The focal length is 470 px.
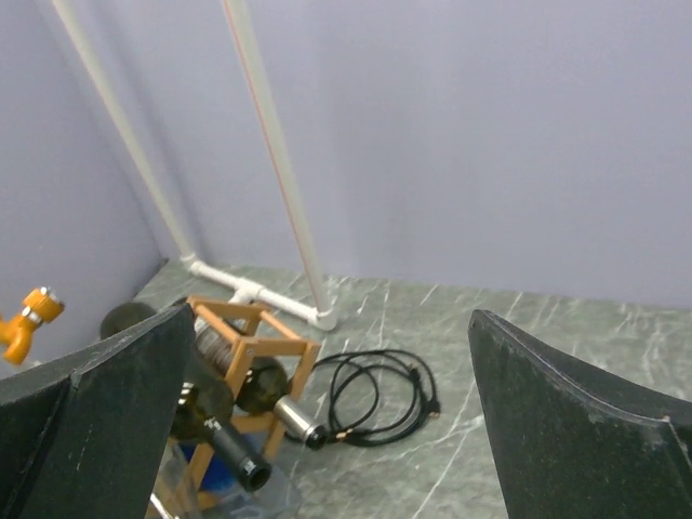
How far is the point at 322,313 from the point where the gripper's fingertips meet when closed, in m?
0.658

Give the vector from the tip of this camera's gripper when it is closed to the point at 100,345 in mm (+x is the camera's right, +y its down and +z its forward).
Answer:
(-51, 2, -41)

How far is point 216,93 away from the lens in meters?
0.797

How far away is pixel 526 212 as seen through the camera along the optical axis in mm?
734

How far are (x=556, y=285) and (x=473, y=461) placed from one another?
34.8 cm

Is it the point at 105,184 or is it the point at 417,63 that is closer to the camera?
the point at 417,63

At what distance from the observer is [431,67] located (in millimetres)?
647

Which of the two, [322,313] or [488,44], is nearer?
[488,44]

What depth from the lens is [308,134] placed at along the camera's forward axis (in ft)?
2.573

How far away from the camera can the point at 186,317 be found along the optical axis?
0.482 feet

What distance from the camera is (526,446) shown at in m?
0.100

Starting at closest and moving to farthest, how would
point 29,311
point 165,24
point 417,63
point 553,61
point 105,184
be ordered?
point 29,311
point 553,61
point 417,63
point 165,24
point 105,184

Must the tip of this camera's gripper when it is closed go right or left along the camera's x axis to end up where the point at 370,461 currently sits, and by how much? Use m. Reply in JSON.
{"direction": "right", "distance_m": 0.038}

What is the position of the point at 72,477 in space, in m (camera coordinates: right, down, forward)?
(-0.050, 0.040, 0.086)

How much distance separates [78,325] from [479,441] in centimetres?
77.1

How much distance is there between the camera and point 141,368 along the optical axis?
0.113m

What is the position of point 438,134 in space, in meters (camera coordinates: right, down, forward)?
(0.139, -0.188, 0.705)

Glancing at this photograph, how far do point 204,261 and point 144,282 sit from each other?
14.7 cm

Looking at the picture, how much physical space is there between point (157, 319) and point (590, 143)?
0.662m

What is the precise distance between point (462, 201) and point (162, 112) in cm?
56.5

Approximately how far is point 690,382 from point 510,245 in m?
0.311

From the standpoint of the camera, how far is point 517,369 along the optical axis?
4.16 inches

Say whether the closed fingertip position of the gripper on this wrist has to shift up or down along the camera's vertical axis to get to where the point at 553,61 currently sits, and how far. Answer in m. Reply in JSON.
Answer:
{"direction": "up", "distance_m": 0.270}

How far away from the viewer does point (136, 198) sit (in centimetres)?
103.0

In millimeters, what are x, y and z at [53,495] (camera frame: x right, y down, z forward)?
(-50, 41, 80)

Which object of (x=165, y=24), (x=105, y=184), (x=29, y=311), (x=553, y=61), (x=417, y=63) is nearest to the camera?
(x=29, y=311)
